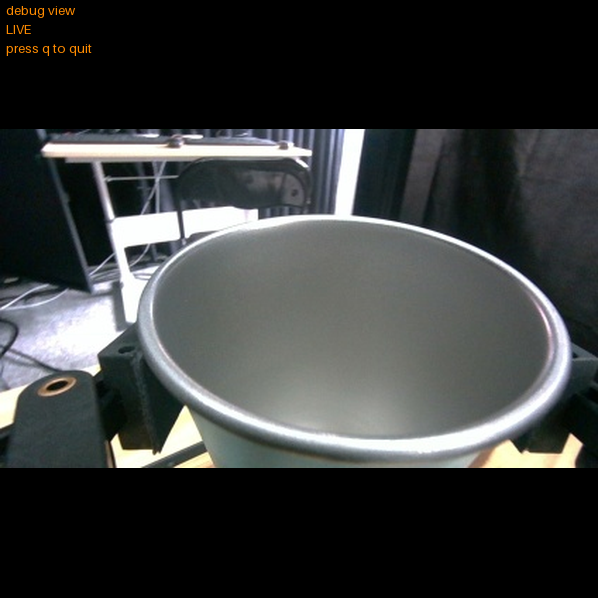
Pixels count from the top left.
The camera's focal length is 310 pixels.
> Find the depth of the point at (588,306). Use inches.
37.0
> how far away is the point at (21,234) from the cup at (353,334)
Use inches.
71.3
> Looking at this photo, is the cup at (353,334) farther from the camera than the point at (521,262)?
No
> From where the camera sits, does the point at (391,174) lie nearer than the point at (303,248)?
No
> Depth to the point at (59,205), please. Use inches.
48.1
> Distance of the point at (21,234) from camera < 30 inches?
No
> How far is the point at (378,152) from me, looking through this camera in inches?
50.8
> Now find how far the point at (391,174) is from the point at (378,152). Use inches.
4.4
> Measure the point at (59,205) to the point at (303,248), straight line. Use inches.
59.1
